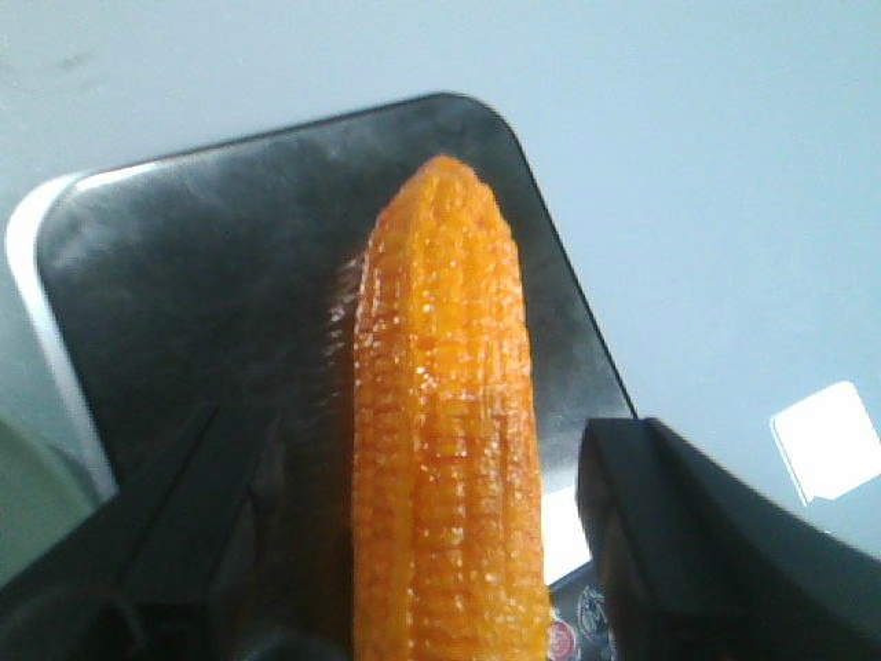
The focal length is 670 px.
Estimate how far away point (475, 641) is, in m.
0.131
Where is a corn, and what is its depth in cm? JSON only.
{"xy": [450, 588], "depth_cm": 13.1}
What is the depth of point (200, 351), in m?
0.161
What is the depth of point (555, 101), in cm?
26.3
